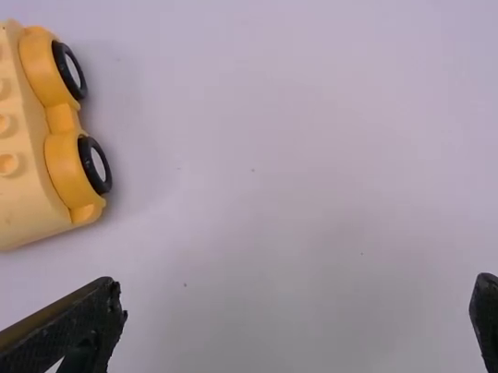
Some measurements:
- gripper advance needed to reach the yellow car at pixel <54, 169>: 2 inches
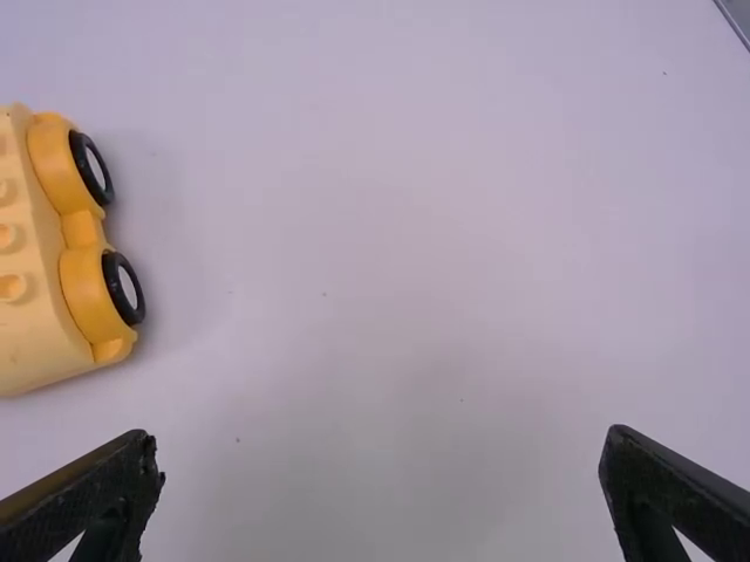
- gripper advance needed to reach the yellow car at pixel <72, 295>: 2 inches
